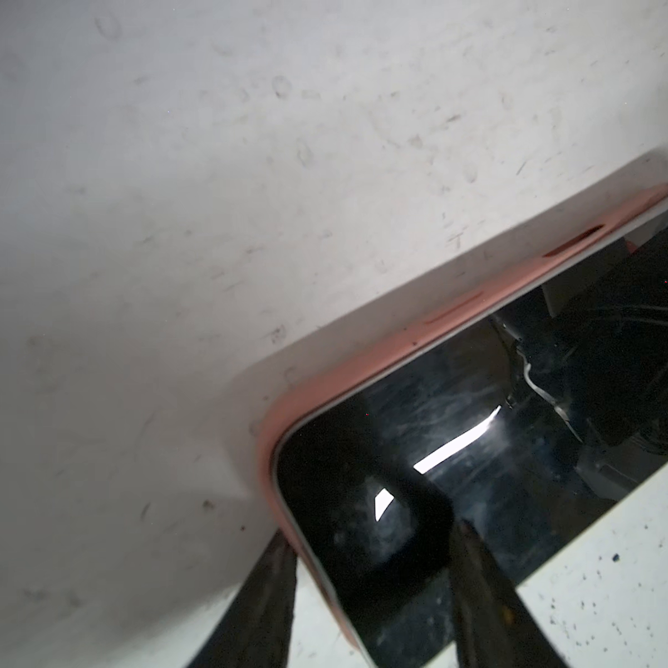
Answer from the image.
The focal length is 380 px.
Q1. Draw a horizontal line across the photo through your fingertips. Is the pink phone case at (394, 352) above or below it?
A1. above

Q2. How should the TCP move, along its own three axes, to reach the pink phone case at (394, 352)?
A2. right: 0.6 centimetres, then up: 4.5 centimetres, then forward: 1.1 centimetres

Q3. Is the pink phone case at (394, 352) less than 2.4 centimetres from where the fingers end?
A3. no

